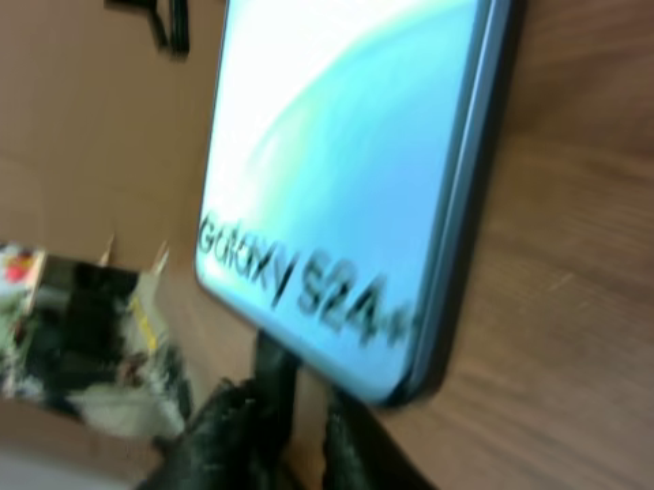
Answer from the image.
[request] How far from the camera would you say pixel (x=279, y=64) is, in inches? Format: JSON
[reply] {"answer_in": 3.4}
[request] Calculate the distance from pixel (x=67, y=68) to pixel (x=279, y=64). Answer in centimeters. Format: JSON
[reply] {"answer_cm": 76.7}
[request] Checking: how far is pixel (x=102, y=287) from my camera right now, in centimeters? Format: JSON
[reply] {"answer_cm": 353.2}
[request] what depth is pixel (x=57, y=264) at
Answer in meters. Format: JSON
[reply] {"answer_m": 3.474}
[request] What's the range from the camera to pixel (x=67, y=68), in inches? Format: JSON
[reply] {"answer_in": 26.9}
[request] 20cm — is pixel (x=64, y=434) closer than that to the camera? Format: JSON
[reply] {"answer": false}
